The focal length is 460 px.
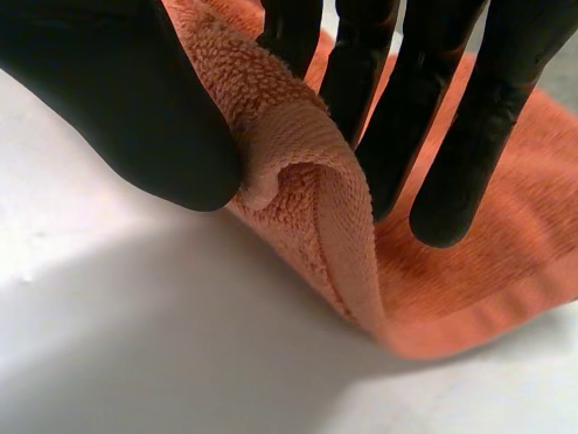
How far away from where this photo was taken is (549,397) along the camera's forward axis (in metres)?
0.189

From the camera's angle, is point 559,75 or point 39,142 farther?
point 559,75

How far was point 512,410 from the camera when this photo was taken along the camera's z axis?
0.568 feet

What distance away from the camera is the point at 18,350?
0.368ft

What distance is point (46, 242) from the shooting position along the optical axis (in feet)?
0.457

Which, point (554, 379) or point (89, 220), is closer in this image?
point (89, 220)

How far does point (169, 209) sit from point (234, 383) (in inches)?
2.73

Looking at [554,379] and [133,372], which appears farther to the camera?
[554,379]

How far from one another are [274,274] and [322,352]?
0.032 meters

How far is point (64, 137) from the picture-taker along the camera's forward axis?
17.9cm

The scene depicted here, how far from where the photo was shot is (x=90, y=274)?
136mm

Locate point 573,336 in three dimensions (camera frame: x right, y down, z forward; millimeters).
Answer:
(151, 63, 236)

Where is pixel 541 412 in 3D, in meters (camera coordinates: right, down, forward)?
(0.102, 0.079, 0.179)

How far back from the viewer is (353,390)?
14.7 cm

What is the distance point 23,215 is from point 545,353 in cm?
22.5

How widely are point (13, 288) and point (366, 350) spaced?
0.111 meters

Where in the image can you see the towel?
(321, 197)

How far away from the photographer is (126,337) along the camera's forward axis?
0.414 feet
